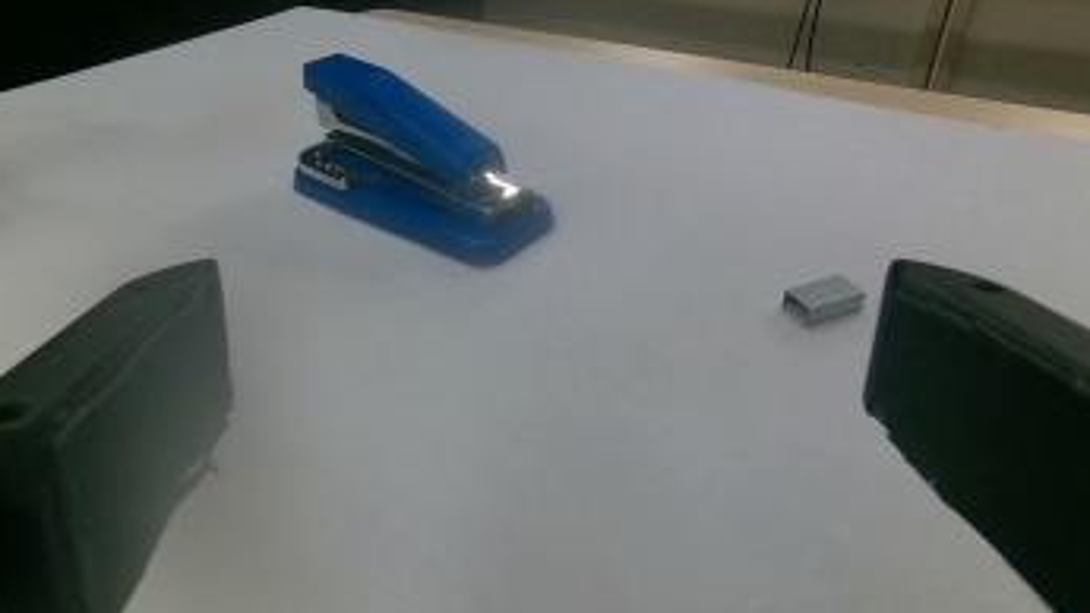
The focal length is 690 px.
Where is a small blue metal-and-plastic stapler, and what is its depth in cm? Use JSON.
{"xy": [402, 169], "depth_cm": 30.4}
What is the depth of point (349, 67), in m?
0.32
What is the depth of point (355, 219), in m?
0.31
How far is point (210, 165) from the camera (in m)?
0.38
